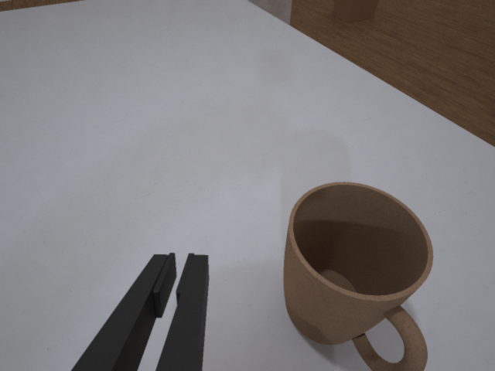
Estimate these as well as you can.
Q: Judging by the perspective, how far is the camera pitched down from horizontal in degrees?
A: approx. 47°
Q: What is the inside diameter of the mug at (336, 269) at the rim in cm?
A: approx. 7.2 cm
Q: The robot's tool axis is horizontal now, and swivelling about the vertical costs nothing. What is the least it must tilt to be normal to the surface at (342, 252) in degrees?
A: approx. 6°
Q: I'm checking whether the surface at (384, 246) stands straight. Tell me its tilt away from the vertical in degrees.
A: approx. 3°
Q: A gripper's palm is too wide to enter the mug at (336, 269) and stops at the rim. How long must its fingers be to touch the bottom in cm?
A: approx. 10.0 cm
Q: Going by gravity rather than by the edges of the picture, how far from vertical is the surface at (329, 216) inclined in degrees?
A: approx. 2°
